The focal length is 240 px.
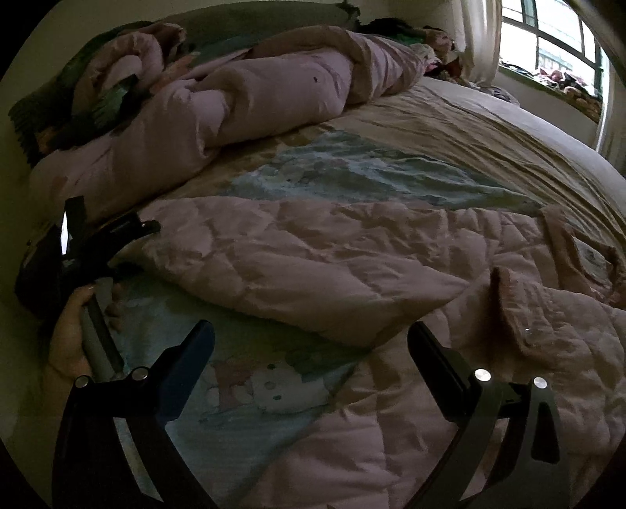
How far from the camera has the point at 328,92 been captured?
473mm

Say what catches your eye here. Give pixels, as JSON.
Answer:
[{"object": "small snap button", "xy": [527, 331]}, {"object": "pale curtain", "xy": [479, 39]}]

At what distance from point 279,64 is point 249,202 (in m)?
0.354

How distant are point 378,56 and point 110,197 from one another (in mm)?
792

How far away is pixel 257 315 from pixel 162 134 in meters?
0.381

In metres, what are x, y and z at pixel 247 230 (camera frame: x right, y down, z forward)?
(-0.075, -0.030, 0.269)

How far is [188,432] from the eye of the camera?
0.144 metres

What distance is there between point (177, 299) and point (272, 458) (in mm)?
196

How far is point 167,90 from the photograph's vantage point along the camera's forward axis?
0.326 m

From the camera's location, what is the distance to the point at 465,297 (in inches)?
6.83

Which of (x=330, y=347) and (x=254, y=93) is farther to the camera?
(x=254, y=93)

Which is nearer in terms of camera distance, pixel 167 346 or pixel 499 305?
pixel 499 305

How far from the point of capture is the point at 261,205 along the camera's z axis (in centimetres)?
30.1

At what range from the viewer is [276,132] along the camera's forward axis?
0.492 metres

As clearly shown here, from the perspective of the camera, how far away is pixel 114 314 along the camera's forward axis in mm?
227

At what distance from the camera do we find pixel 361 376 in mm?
157

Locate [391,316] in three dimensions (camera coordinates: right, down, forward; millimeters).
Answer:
(61, 46, 174)

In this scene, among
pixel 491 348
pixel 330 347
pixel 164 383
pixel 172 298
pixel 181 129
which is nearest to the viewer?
pixel 164 383
